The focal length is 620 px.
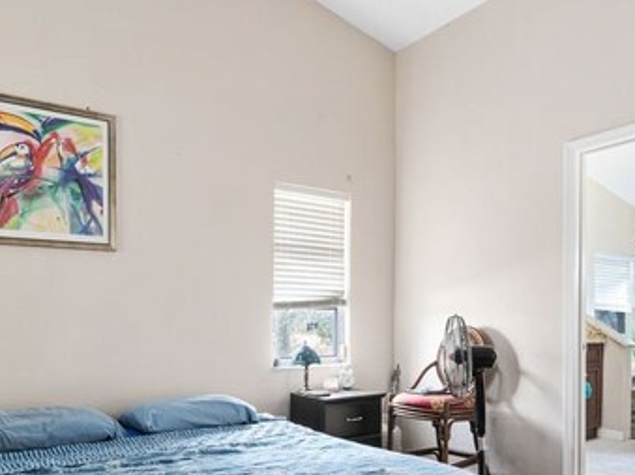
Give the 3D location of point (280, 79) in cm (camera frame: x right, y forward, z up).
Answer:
(-24, 439, 105)

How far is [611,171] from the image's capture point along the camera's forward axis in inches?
259

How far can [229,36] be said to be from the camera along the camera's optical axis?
4.21 metres

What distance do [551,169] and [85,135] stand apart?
270 centimetres

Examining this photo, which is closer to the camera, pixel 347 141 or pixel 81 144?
pixel 81 144

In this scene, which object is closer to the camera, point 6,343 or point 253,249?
point 6,343

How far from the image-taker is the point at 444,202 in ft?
14.6

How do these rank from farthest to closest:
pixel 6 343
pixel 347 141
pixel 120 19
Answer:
1. pixel 347 141
2. pixel 120 19
3. pixel 6 343

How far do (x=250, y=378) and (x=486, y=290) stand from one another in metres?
1.67

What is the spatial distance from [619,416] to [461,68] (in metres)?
3.62

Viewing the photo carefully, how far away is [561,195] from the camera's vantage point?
366 cm

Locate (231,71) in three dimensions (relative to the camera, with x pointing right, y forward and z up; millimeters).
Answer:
(-543, 4184, 1040)

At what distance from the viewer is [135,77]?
383 centimetres

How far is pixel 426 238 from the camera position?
4568 mm

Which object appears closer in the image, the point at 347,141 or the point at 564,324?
the point at 564,324

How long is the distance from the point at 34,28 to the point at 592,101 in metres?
3.07

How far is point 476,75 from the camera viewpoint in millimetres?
4297

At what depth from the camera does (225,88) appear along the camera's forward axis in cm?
415

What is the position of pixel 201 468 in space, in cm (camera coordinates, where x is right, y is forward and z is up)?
(-46, 239, -93)

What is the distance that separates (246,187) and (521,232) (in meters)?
1.79

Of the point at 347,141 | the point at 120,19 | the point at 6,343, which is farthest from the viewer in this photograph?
the point at 347,141

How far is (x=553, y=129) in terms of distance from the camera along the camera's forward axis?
3.75 m

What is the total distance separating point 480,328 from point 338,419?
1.13 metres
